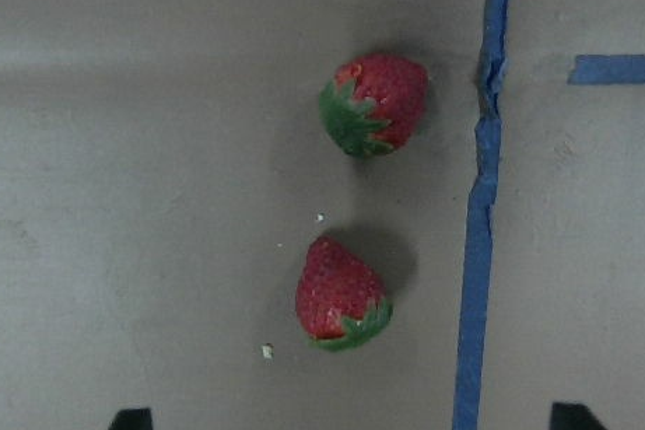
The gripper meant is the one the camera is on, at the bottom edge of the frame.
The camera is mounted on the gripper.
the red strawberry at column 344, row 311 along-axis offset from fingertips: 5.1 centimetres
